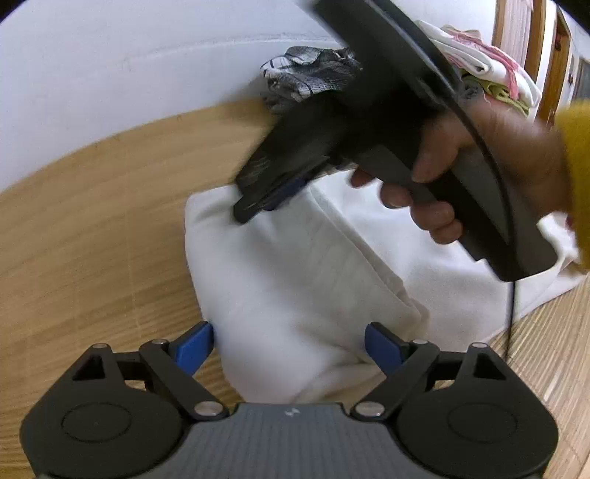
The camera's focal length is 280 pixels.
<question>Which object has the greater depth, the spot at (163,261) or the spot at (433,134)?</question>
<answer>spot at (163,261)</answer>
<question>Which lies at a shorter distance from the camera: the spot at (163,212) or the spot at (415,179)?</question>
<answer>spot at (415,179)</answer>
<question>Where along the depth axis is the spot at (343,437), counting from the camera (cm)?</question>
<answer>4.9</answer>
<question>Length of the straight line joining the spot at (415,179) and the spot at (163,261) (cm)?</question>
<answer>22.4</answer>
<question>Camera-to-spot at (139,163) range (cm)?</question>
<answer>37.8</answer>
